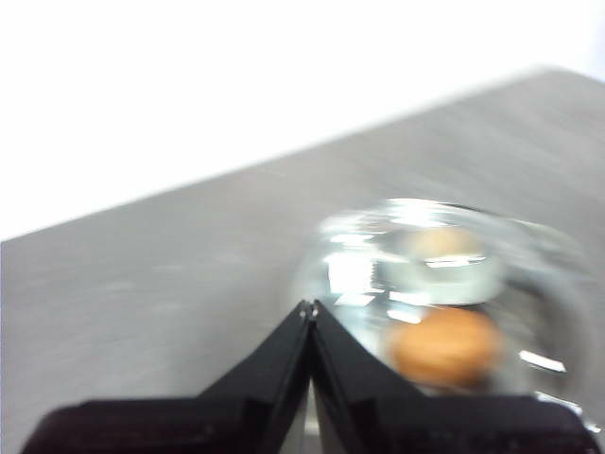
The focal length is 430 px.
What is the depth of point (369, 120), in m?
0.864
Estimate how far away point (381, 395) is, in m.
0.078
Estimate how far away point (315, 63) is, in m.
0.756
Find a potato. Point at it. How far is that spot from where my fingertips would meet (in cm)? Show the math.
Where the fingertips would meet: pixel (309, 314), depth ≈ 13.3 cm
Potato: pixel (446, 347), depth ≈ 36.3 cm
Forward = object depth − fingertip depth = 36.3 − 13.3 = 23.0 cm
Right of the fingertips ≈ 11.6 cm
Down from the fingertips ≈ 7.4 cm
Straight-line distance = √(forward² + right² + down²) = √(23.0² + 11.6² + 7.4²) = 26.8 cm
